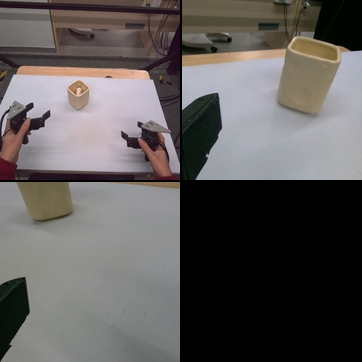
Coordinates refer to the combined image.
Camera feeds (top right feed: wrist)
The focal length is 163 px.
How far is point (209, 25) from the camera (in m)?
1.316
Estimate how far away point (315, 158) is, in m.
0.227
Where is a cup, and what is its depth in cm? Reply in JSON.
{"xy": [308, 80], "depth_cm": 25.0}
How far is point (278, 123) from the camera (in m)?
0.268
